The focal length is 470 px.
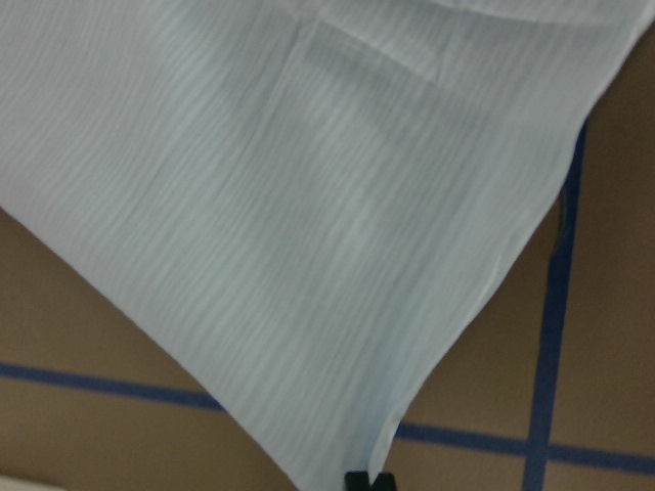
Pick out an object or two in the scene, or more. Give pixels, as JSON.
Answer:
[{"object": "shirt", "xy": [307, 205]}]

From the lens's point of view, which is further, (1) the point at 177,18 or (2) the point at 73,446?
(2) the point at 73,446

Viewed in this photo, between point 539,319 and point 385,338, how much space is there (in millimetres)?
75

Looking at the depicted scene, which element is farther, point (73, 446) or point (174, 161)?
point (73, 446)

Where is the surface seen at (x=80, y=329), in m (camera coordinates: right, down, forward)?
(-0.148, 0.051, 0.281)

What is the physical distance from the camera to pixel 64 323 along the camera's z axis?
0.928 feet

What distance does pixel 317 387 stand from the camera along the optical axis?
9.27 inches

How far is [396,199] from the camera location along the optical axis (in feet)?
0.767

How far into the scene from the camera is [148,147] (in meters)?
0.256

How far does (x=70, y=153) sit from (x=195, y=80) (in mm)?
88

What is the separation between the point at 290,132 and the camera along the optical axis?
0.240 m

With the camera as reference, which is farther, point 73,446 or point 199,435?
point 73,446

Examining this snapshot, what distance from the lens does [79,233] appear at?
270mm

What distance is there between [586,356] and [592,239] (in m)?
0.056

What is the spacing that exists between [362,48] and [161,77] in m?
0.107

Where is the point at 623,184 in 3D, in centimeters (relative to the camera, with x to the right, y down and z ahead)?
(13.3, -2.7, 21.3)

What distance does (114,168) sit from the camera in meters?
0.262

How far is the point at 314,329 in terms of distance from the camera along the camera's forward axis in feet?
0.786
